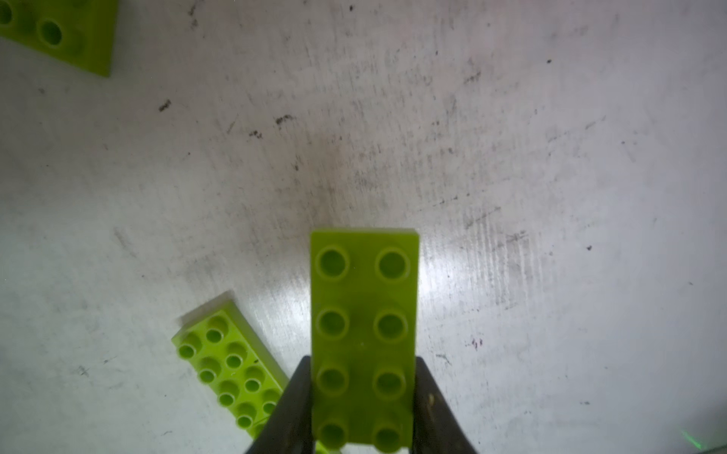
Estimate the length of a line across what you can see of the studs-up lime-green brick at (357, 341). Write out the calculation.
Physical span ~ 3.0 cm
Endpoints: (312, 341), (414, 341)
Span in pixels = 414 - 312 = 102 px
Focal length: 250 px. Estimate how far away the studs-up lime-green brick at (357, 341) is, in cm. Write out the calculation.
Distance = focal length * physical span / span in pixels = 250 * 3.0 / 102 = 7.4 cm
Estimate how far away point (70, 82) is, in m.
0.104
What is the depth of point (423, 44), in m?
0.109
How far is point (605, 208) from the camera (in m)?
0.132
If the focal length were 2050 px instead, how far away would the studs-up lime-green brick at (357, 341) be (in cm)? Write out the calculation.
Distance = focal length * physical span / span in pixels = 2050 * 3.0 / 102 = 60.3 cm
